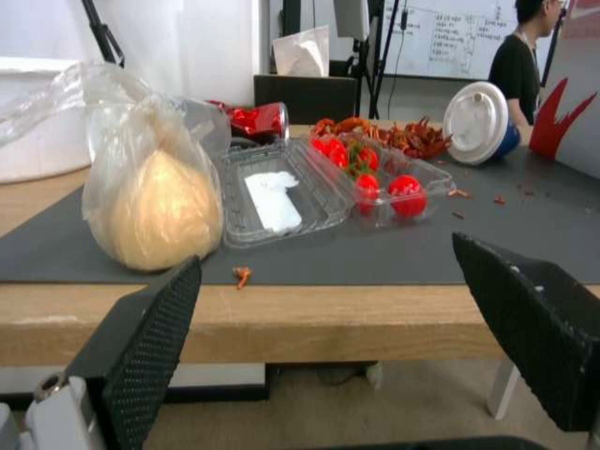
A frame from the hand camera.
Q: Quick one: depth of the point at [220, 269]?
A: About 21.3 cm from the camera.
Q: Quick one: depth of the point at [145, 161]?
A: About 20.0 cm from the camera.
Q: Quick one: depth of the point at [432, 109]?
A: About 280.8 cm from the camera.
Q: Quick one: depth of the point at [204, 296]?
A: About 19.2 cm from the camera.
